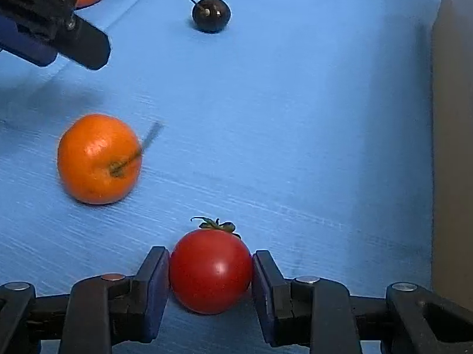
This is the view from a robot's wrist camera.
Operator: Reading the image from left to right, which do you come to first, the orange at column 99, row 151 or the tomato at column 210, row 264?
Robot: the orange
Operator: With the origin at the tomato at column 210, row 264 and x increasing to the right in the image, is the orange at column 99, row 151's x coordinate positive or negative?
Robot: negative
